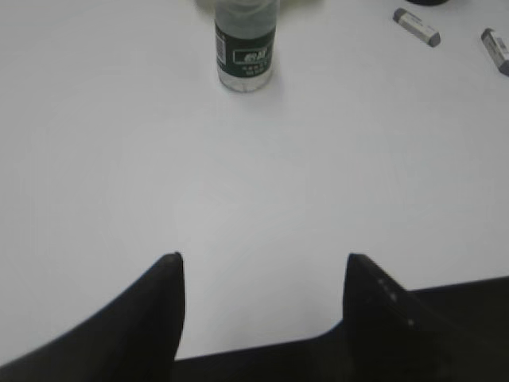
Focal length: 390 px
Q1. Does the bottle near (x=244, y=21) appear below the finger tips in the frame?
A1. No.

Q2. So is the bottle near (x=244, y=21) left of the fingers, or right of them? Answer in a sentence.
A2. Relative to the end effector, the bottle near (x=244, y=21) falls on the left.

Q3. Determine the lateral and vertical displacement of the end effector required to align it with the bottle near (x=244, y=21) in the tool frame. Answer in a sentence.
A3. The alignment correction needed for the bottle near (x=244, y=21) in the gripper frame is 1.3 cm left and 7.6 cm up.

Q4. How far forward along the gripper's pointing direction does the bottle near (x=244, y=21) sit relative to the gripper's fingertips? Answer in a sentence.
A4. The forward distance from the fingertips along the gripper's axis to the bottle near (x=244, y=21) is 26.5 cm.

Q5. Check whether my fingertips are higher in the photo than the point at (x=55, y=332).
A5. Yes.

